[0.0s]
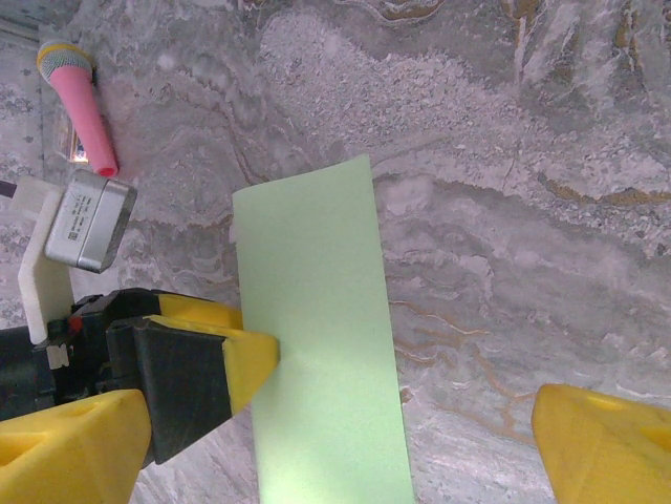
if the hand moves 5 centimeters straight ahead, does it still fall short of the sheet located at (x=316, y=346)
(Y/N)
Y

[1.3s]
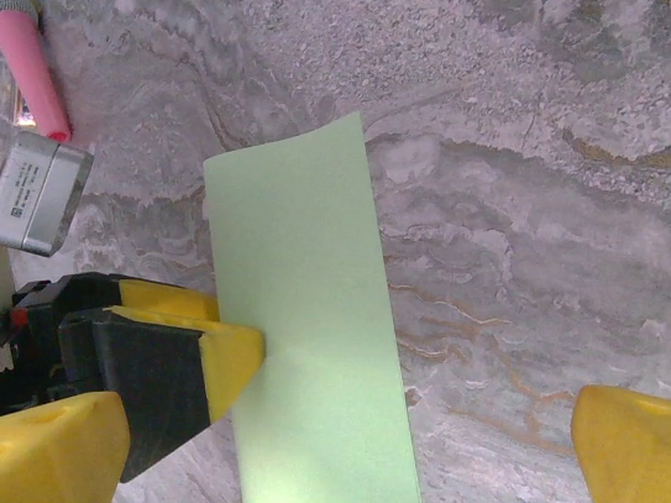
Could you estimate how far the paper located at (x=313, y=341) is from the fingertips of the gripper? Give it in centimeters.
12.3 centimeters

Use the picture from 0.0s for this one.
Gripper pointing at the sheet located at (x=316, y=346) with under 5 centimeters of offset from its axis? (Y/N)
N

